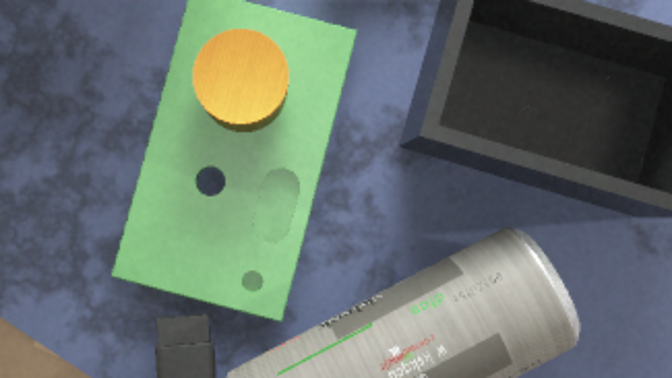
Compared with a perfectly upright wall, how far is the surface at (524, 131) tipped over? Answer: 90°
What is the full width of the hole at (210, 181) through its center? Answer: 0.5 inches
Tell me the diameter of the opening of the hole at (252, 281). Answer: 0.4 inches
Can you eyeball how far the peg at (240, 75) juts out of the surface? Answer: 1.6 inches
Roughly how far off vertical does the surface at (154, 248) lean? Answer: 90°
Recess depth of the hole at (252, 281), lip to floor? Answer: 0.2 inches
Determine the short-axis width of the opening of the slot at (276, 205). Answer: 0.6 inches
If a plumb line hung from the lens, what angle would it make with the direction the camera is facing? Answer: 4°
